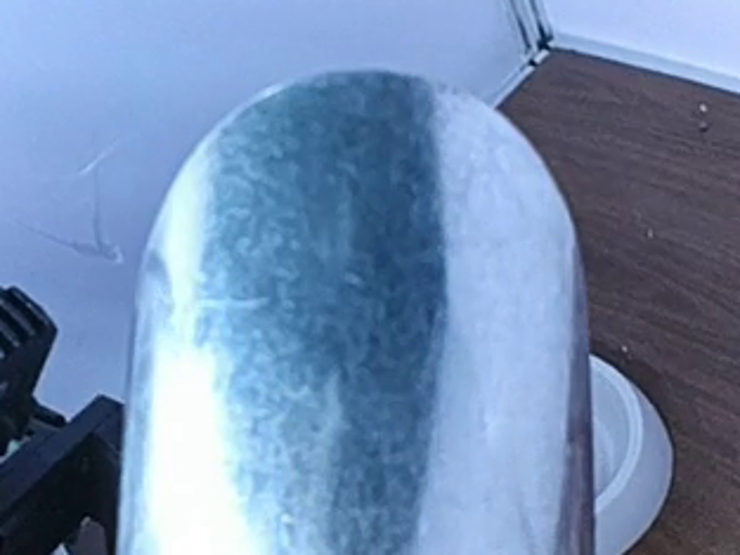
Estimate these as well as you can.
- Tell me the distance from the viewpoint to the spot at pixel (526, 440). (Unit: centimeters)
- 7.9 cm
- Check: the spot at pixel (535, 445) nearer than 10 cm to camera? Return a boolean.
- true
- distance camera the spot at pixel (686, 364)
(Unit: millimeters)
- 541 mm
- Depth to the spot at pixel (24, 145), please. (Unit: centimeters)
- 56.2 cm
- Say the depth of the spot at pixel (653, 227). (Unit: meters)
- 0.628 m
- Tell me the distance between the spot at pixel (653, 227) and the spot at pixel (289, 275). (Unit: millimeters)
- 600 mm
